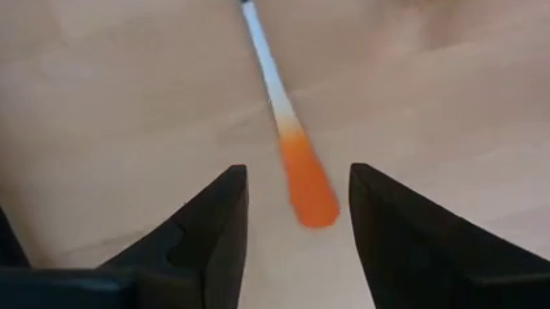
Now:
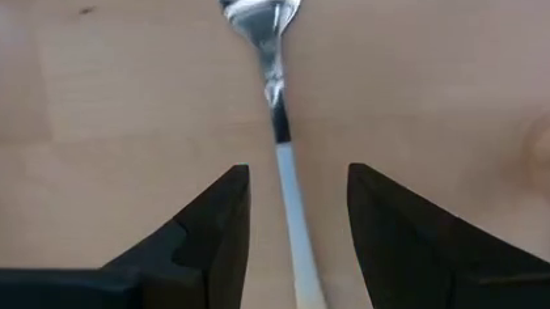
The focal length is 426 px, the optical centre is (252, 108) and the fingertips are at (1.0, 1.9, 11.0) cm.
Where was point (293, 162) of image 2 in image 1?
[256, 14]
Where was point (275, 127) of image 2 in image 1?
out of view
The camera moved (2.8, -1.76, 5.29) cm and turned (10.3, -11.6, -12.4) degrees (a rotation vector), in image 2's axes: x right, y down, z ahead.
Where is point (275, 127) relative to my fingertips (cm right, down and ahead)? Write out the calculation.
Match in image 1: out of view, so can't triangulate
Estimated depth ≈ 12.1 cm
Right of the camera = (x − centre x) × depth ÷ focal length = (275 − 252) × 12.1 ÷ 426 = 0.7 cm
Down from the camera = (y − centre y) × depth ÷ focal length = (127 − 108) × 12.1 ÷ 426 = 0.5 cm
From the fingertips = (right, down, depth) − fingertips = (0.7, 0.5, 12.1) − (1.0, 1.9, 11.0) = (-0.3, -1.4, 1.1) cm
Would the fingertips close on that exact spot? no
